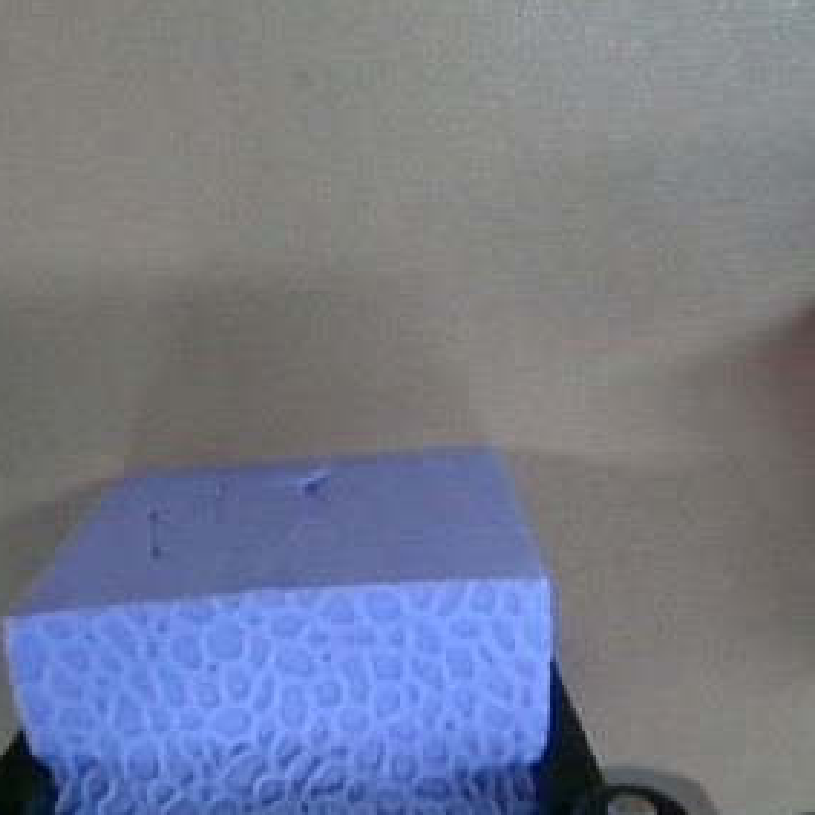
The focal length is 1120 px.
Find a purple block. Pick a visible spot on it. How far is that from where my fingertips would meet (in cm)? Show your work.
Where the fingertips would meet: pixel (310, 704), depth ≈ 16.4 cm
Purple block: pixel (277, 666), depth ≈ 11.9 cm
Ahead = object depth - fingertip depth = 11.9 - 16.4 = -4.5 cm
Right of the fingertips ≈ -0.1 cm
Down from the fingertips ≈ -2.0 cm
Total distance = √(ahead² + right² + down²) = √((-4.5)² + (-0.1)² + (-2.0)²) = 4.9 cm
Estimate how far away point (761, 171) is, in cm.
17.4
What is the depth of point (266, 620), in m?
0.119
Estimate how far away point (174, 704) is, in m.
0.120
